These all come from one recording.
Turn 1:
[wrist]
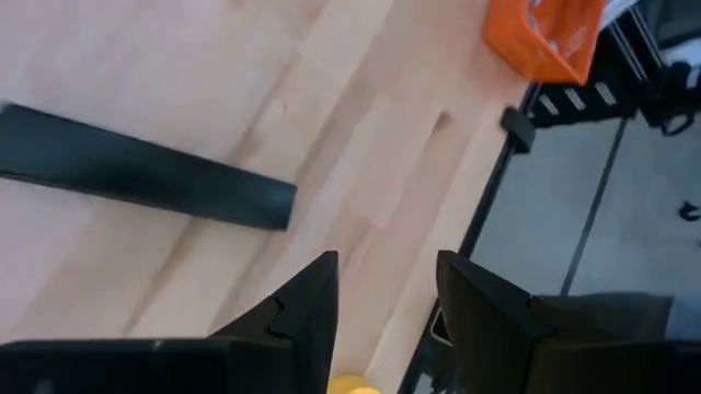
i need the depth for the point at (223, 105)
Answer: approx. 241 millimetres
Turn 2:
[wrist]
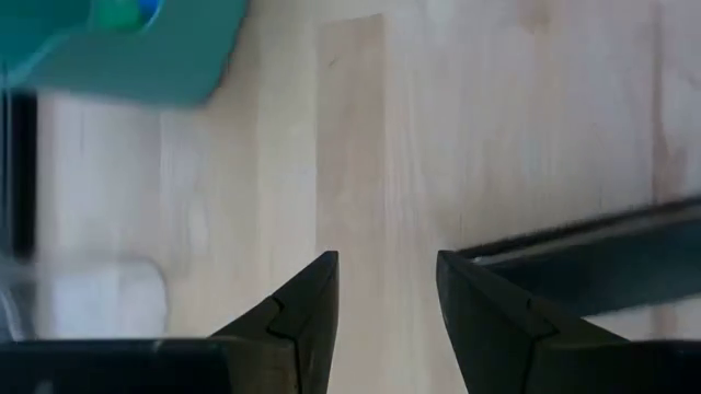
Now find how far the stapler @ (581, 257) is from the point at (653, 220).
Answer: approx. 36 millimetres
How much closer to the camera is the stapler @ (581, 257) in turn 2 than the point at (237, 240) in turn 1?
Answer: 105 millimetres
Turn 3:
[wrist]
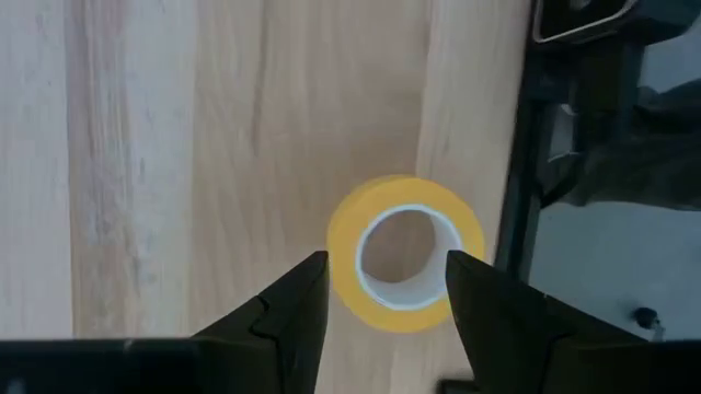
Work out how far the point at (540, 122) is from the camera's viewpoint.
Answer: approx. 161 millimetres
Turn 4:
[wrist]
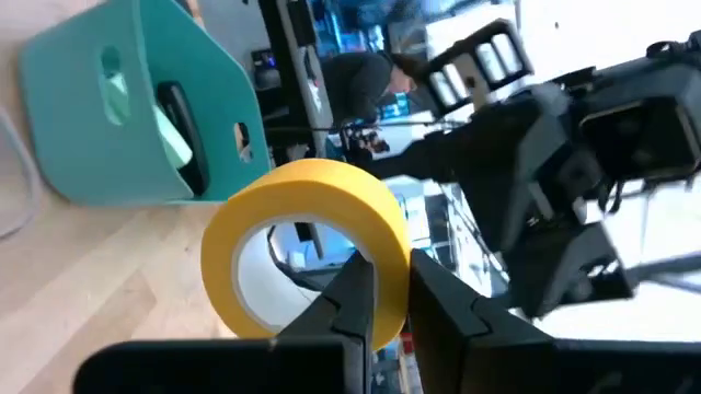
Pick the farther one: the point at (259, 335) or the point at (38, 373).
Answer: the point at (38, 373)
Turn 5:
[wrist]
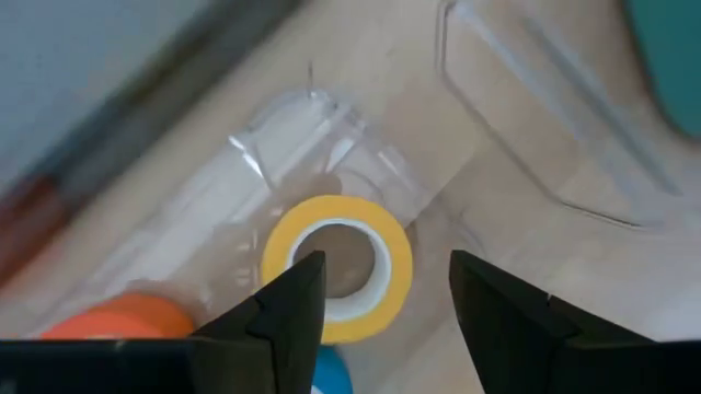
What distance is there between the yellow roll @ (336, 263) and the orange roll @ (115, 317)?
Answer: approx. 92 millimetres
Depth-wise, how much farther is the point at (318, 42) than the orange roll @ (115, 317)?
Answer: approx. 29 millimetres
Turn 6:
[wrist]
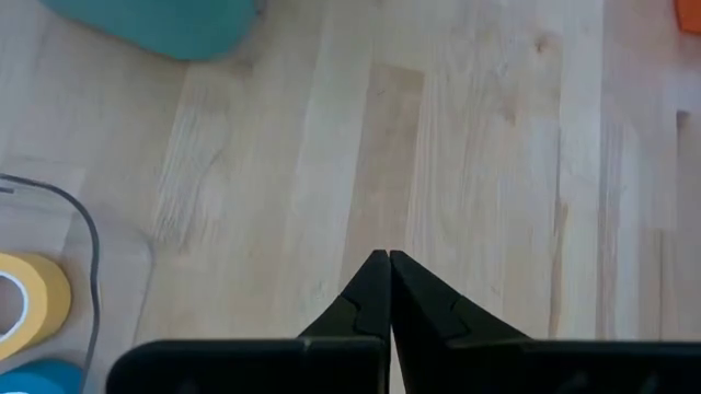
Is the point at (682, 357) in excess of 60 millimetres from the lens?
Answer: no
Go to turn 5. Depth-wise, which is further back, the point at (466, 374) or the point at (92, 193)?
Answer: the point at (466, 374)
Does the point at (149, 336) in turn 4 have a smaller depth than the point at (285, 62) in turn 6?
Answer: no
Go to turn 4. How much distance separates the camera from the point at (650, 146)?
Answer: approx. 189 millimetres
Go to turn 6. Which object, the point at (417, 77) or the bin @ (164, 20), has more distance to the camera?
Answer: the point at (417, 77)
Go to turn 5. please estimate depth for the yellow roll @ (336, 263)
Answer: approx. 168 millimetres
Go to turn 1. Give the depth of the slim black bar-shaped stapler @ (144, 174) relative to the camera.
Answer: approx. 173 millimetres
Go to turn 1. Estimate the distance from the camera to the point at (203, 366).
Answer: approx. 36 millimetres
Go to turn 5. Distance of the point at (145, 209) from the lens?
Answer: approx. 158 millimetres
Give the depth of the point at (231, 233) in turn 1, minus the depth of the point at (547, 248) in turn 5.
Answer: 63 millimetres
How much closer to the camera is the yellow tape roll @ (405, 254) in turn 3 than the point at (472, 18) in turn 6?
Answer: 168 millimetres
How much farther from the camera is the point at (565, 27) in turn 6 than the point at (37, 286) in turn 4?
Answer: 89 millimetres
